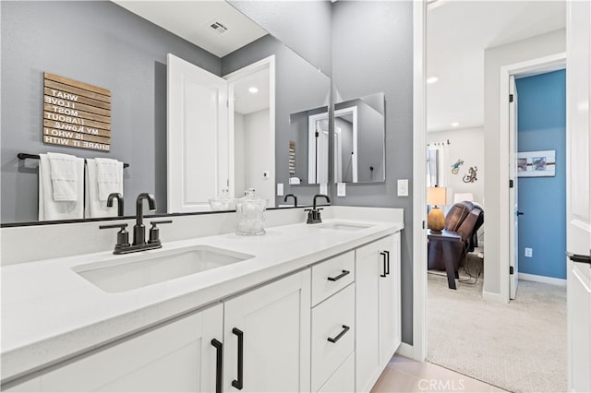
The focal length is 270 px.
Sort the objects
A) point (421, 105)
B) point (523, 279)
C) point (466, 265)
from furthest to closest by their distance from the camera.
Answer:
point (466, 265) → point (523, 279) → point (421, 105)

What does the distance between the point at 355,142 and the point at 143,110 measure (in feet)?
5.13

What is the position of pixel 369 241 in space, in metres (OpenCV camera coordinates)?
(0.38, 0.23, 1.37)

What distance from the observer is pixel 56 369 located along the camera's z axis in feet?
1.30

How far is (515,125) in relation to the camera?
2.93 metres

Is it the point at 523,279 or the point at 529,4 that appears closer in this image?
the point at 529,4

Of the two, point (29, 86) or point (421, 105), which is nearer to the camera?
point (29, 86)

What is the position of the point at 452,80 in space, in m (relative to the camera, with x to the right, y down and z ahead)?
(2.33, -1.72, 4.01)

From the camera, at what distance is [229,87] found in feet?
4.58

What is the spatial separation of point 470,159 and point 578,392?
21.3 feet

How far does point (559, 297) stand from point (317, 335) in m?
3.36

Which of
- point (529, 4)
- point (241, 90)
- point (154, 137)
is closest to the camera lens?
point (154, 137)

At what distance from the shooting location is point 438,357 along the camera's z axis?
1832mm

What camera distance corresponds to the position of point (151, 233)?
0.97 m

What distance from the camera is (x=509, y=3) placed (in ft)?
7.71

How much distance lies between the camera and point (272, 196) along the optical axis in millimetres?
1724

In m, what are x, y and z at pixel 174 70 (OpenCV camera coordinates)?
(-0.51, -0.54, 1.16)

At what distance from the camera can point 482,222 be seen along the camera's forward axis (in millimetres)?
4359

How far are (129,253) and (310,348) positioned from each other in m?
0.69

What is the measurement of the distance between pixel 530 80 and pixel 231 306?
442 centimetres

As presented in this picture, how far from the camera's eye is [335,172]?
2.28 metres

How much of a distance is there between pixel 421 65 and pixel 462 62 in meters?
2.20

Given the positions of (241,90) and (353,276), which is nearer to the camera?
(353,276)
